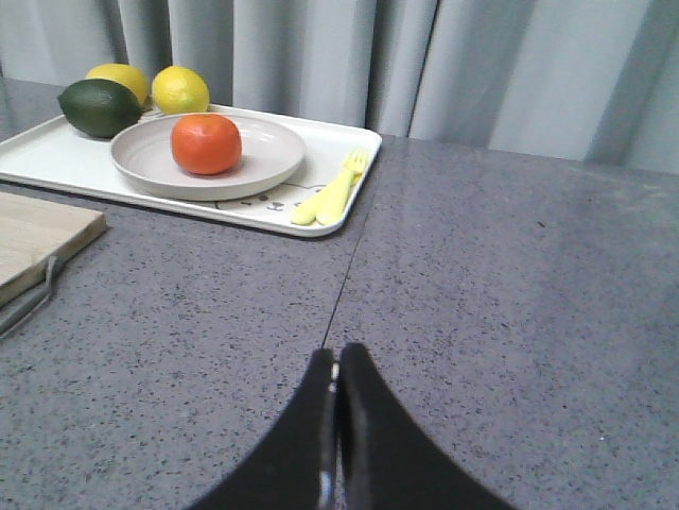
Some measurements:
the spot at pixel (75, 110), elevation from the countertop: 0.038 m
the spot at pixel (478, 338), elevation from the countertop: 0.000 m
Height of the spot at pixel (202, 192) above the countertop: 0.020 m
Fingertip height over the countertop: 0.154 m
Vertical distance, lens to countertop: 0.243 m
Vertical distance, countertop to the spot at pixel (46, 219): 0.015 m
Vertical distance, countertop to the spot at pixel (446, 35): 0.128 m
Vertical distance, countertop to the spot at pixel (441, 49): 0.112 m
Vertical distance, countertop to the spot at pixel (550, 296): 0.000 m
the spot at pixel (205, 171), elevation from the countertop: 0.015 m
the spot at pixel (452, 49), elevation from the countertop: 0.113 m
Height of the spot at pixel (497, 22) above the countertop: 0.145 m
